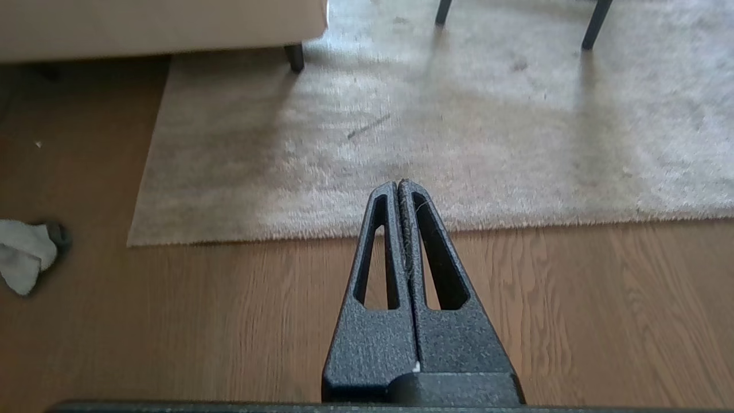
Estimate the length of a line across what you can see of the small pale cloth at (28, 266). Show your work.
Physical span ≈ 13.3 cm
Edge pixels: (28, 225), (28, 292)
Apparent span = 292 - 225 = 67 px
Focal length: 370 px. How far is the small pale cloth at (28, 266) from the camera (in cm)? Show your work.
Distance = focal length × physical span / apparent span = 370 × 13.3 / 67 = 73.4 cm
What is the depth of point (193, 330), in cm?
69.3
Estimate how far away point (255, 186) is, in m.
0.80
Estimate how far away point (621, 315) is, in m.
0.67
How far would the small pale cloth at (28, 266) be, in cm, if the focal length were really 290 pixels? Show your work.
Distance = focal length × physical span / apparent span = 290 × 13.3 / 67 = 57.6 cm
